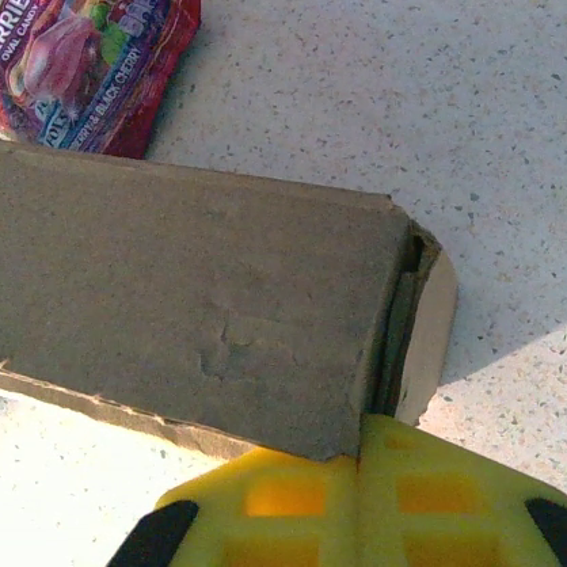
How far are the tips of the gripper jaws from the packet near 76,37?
About 27.2 centimeters
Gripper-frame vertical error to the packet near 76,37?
4.9 centimeters up
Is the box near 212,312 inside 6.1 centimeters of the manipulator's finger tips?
Yes
